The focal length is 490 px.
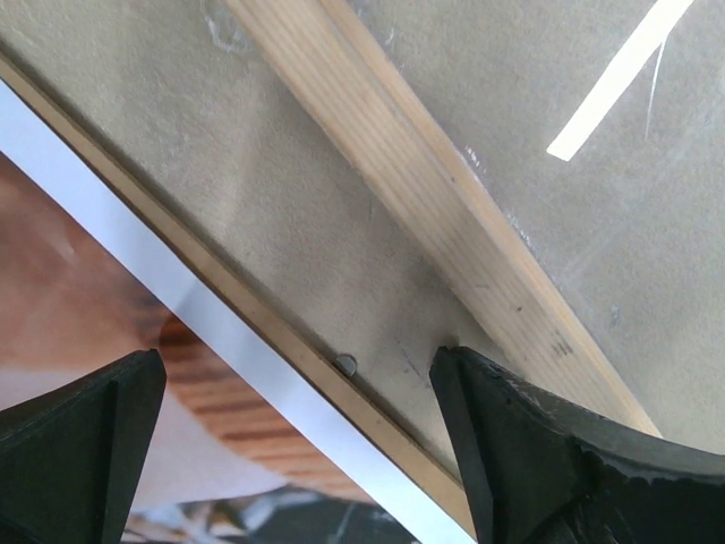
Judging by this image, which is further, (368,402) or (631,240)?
(368,402)

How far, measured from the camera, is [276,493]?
17.6cm

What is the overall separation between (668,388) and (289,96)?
0.463 ft

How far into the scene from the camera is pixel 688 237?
5.29 inches

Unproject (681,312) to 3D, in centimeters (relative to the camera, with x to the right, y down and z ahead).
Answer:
(9.0, 1.1, 14.4)

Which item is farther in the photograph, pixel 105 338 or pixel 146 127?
pixel 105 338

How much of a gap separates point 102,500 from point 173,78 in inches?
4.02

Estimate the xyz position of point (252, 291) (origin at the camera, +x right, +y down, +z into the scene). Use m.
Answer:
(-0.034, 0.006, 0.145)

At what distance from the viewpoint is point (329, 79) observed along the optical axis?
0.120 metres

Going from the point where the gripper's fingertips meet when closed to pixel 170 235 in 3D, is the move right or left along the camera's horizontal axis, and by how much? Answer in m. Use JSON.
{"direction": "left", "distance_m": 0.037}

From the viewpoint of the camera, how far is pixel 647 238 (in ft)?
0.443

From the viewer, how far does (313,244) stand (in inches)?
5.45

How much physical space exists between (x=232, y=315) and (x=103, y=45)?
80 mm

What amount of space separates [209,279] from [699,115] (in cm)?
13.4

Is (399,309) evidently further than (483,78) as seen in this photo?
Yes

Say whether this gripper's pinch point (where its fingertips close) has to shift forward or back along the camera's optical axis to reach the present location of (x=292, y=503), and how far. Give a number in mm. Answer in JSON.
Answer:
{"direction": "forward", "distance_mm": 31}

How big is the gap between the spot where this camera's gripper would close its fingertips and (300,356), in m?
0.006

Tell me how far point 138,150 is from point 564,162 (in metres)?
0.112

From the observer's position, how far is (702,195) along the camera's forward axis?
13.0cm

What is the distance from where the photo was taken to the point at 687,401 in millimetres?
156

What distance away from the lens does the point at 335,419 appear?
0.524 ft

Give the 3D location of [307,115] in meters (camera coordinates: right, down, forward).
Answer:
(-0.014, -0.040, 0.124)

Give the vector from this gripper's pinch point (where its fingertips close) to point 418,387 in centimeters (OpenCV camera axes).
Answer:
(3.6, 1.0, 1.0)

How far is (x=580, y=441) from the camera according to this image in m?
0.079

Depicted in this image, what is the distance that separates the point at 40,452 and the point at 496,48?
127 millimetres
